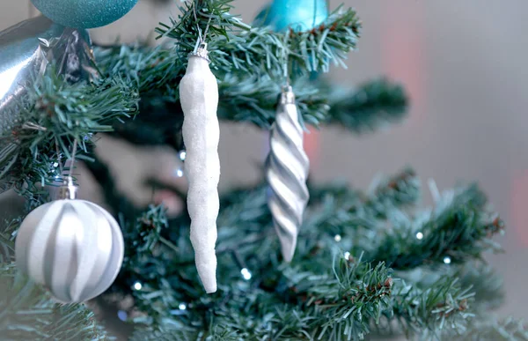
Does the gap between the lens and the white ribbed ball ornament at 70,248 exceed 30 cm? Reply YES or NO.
YES
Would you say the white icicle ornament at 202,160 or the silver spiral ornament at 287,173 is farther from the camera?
the silver spiral ornament
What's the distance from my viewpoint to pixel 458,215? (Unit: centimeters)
50.3 cm
